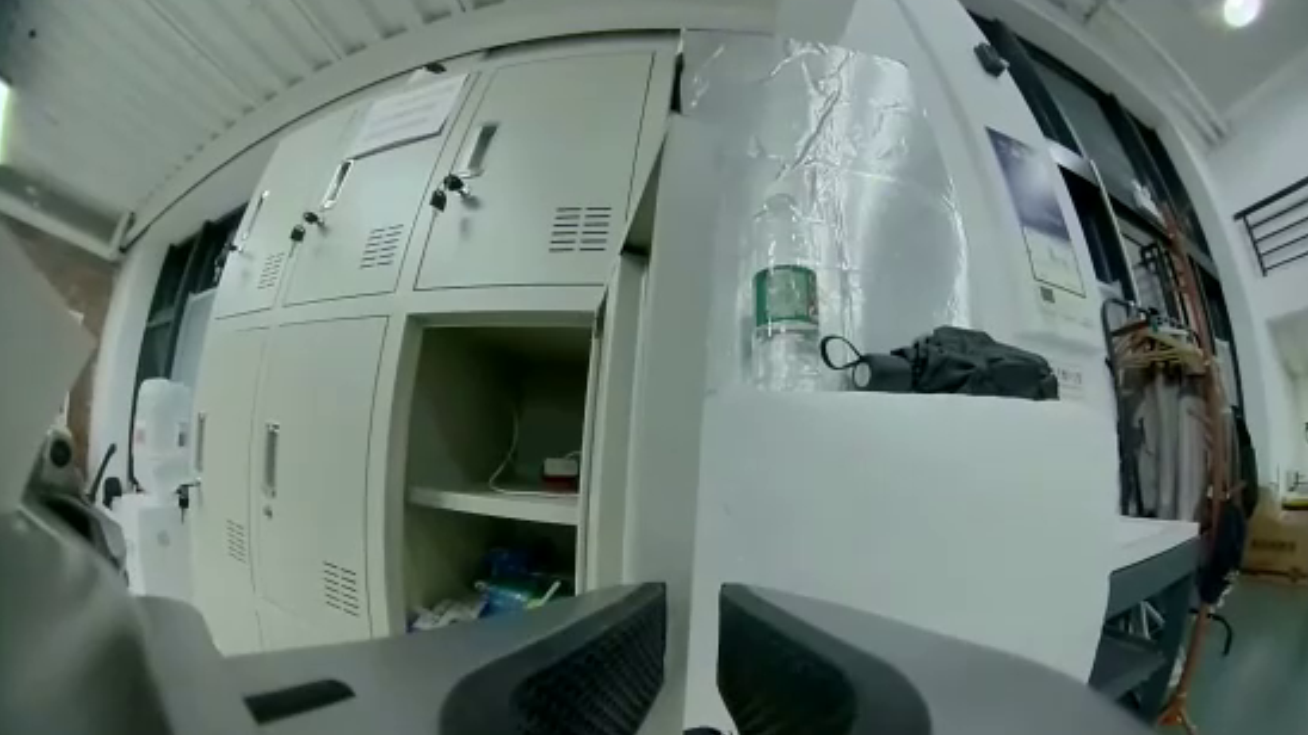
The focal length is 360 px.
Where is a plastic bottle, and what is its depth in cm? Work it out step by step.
Location: (784, 320)
Opposite edges: (750, 294), (817, 292)
Span in pixels = sqrt((817 - 750)^2 + (294 - 292)^2) = 67 px
True span: about 6.2 cm
Depth = focal length * true span / span in pixels = 360 * 6.2 / 67 = 33.3 cm
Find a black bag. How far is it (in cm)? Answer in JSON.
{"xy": [951, 366], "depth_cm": 31.2}
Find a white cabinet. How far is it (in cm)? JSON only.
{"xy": [891, 528], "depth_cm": 26.7}
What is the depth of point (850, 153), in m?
0.433
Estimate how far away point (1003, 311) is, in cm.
83.6
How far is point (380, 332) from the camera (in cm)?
35.7
